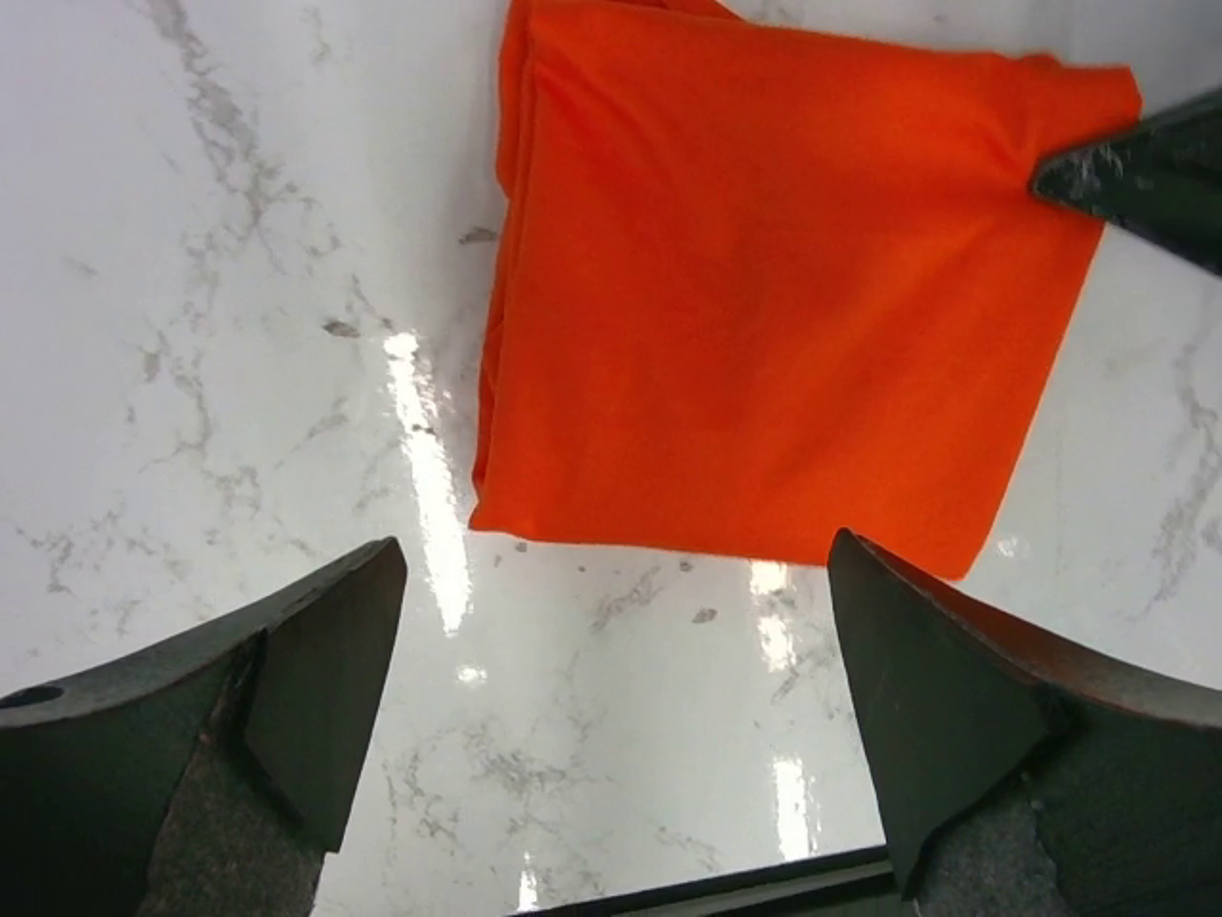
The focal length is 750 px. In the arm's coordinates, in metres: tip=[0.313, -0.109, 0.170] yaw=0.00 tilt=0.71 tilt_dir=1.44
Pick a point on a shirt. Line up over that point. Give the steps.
Shirt: pixel (764, 308)
Spot straight below the gripper: (580, 448)
Gap right in the image ≈ 0.069 m
Gap up in the image ≈ 0.051 m
Image right, in the arm's axes = (cos(yaw), sin(yaw)) = (cos(0.00), sin(0.00)) = (1.000, 0.000)
Image up, in the arm's axes = (-sin(yaw), cos(yaw)) = (0.000, 1.000)
Move = gap right × image right + gap up × image up = 0.069 × (1.000, 0.000) + 0.051 × (0.000, 1.000) = (0.069, 0.051) m
Target = tip + move = (0.313, -0.109) + (0.069, 0.051) = (0.382, -0.058) m
Length of the move = √(0.069² + 0.051²) = 0.086 m
Already lined up (within 0.02 m)? 0.086 ≥ 0.02, so no
